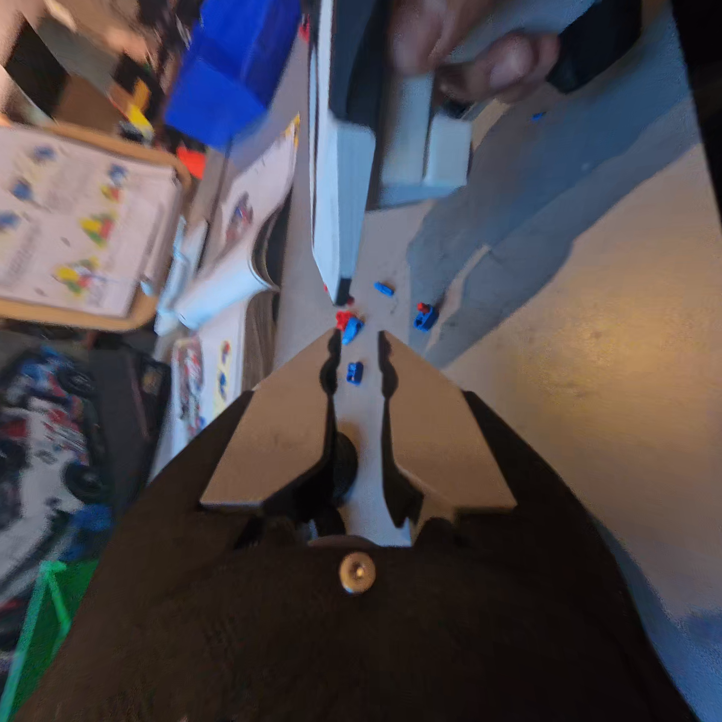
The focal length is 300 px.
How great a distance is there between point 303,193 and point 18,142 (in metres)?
0.50

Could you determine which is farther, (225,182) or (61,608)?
(225,182)

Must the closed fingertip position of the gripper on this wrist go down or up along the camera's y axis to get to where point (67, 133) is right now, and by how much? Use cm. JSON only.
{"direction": "up", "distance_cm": 35.2}

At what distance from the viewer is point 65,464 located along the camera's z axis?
0.44 m

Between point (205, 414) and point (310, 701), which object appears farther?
point (205, 414)

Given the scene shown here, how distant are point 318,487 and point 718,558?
0.405ft

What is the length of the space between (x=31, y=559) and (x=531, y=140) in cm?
70.9

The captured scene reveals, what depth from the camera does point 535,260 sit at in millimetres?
149

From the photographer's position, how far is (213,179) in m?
0.64

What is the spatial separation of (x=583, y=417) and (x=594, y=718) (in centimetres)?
10.7

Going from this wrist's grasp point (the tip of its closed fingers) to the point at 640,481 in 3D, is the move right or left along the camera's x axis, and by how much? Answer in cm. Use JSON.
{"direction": "right", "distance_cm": 9.9}

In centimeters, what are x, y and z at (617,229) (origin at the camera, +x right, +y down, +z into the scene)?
(10.9, -5.6, 12.8)

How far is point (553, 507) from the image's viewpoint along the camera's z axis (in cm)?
6.3

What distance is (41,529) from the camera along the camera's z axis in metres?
0.42

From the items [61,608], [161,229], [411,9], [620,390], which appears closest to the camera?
[411,9]

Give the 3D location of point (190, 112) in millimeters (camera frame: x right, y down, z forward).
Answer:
(-316, -459, 559)

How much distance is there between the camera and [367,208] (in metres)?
0.12

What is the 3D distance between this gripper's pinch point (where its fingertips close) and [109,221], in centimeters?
54.2

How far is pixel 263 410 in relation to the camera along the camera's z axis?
8.7 centimetres

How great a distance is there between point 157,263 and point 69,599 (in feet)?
1.36

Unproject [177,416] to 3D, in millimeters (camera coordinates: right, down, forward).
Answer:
(-228, 69, 375)

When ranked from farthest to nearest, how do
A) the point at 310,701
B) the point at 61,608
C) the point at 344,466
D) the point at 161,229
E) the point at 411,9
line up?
the point at 161,229, the point at 61,608, the point at 344,466, the point at 411,9, the point at 310,701

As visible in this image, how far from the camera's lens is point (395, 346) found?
11.7 cm

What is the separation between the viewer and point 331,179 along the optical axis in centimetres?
10.2

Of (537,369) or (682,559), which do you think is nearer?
(682,559)

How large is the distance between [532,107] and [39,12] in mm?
8854

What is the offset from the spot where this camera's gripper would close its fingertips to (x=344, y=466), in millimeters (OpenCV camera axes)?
(-10, 80, 33)
